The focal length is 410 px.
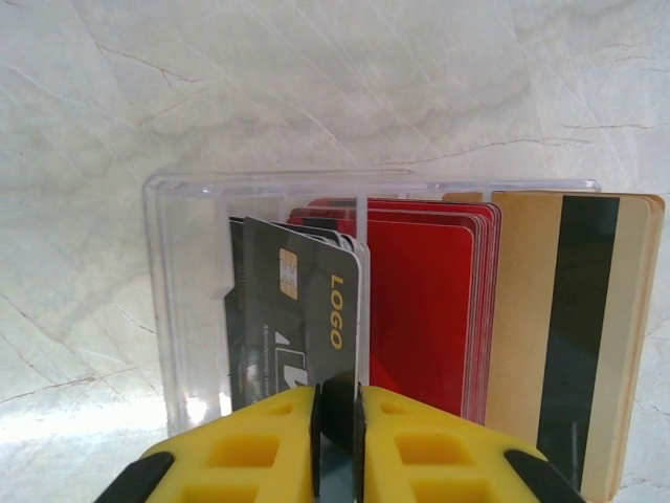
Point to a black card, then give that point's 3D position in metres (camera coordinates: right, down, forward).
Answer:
[294, 315], at (-0.008, 0.014, 0.091)

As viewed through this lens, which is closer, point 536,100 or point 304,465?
point 304,465

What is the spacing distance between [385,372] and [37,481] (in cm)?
12.2

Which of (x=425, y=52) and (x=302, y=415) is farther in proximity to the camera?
(x=425, y=52)

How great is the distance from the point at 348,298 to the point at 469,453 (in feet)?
0.104

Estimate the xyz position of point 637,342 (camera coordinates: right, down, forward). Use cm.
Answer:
(6.6, 1.9, 8.8)

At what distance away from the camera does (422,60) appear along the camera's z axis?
0.154 meters

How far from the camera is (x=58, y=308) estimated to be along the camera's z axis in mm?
126

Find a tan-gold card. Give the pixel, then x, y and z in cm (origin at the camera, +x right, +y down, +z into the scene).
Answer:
[586,335], at (5.8, 1.9, 9.1)

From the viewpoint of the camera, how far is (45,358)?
127 millimetres

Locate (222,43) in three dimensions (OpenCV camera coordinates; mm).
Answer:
(-34, -66, 128)

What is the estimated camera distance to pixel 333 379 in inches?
3.29

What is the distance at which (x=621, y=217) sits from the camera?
85 millimetres

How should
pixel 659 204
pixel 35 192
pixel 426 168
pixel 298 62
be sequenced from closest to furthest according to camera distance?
pixel 659 204
pixel 35 192
pixel 298 62
pixel 426 168

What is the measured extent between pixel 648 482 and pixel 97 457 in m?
0.331

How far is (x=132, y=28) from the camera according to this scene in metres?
0.119

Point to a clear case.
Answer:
[190,294]

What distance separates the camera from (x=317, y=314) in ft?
0.277

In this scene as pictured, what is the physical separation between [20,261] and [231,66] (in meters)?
0.087

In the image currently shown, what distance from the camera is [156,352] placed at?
0.457ft
